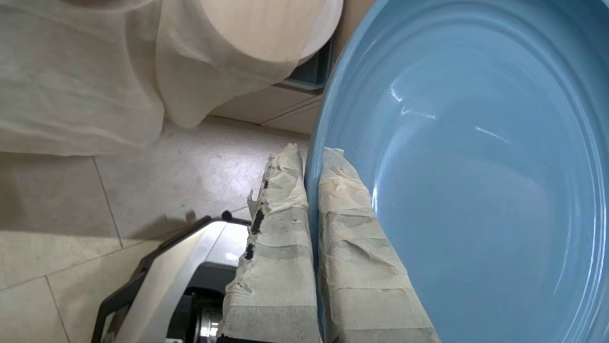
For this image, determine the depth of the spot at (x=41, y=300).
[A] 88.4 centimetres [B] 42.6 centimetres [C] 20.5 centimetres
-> A
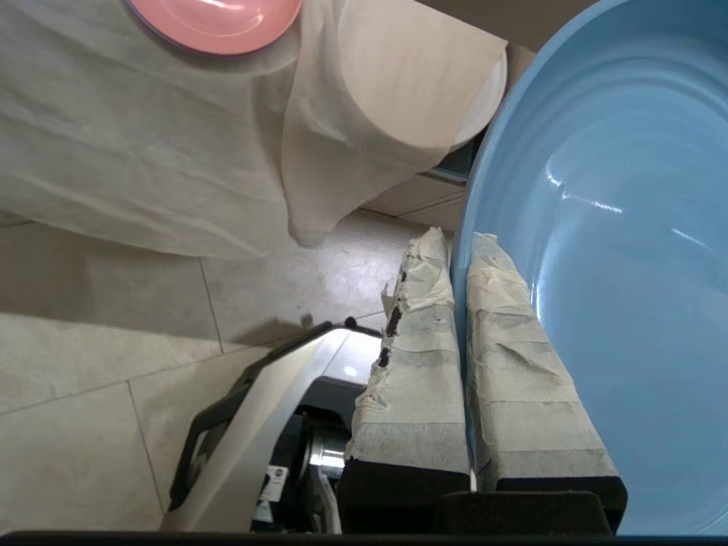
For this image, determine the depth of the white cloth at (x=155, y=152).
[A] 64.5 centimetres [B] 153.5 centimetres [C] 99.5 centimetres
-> A
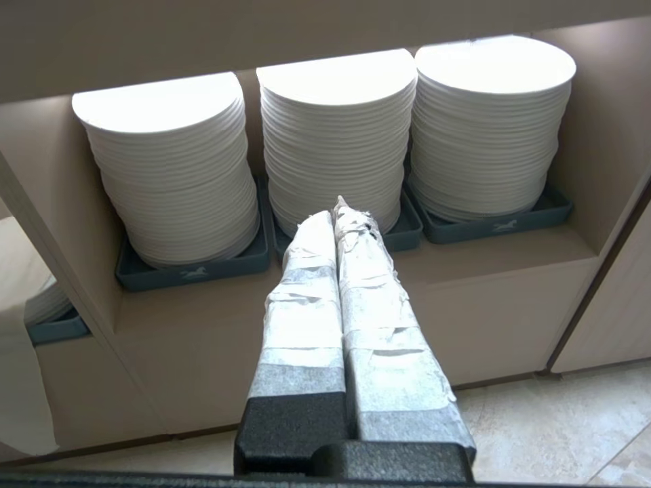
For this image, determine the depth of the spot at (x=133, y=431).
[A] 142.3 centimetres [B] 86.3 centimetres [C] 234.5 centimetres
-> B
